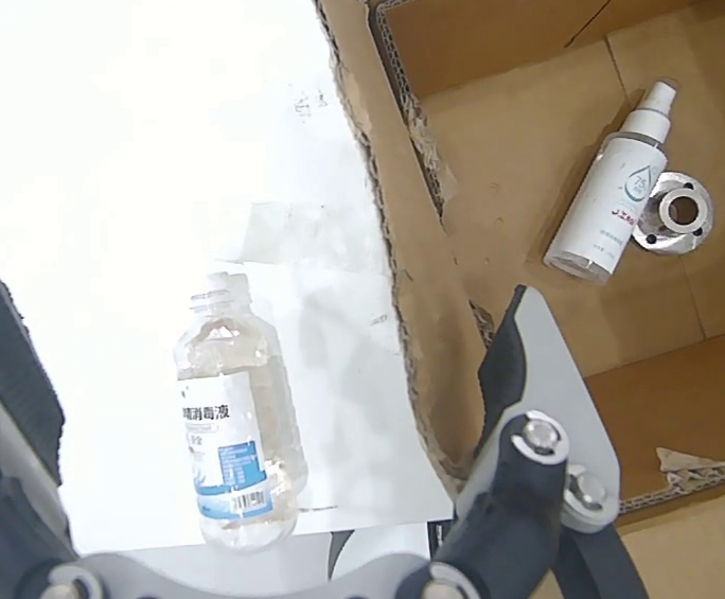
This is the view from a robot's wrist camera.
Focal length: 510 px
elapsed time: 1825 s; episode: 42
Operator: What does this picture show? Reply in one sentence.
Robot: A robot gripper is positioned over a clear bottle on a white surface, next to an open cardboard box holding a spray bottle and a round metal part.
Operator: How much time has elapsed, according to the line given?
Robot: The elapsed time is 1825 s.
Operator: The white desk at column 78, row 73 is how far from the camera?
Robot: About 351 millimetres
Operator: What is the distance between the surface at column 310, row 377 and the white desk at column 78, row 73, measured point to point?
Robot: About 298 millimetres
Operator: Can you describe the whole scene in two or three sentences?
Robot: A clear plastic bottle with a white and blue label lies on a bright white surface, between the dark and grey fingers of a gripper. To the right is an open cardboard box with torn edges. Inside it are a white-labelled bottle with a spray top and a round metal part with holes.
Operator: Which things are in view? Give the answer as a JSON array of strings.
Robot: ["clear plastic bottle with a blue and white label", "white-labelled spray bottle", "round metal flange", "cardboard box", "white surface", "gripper fingers"]
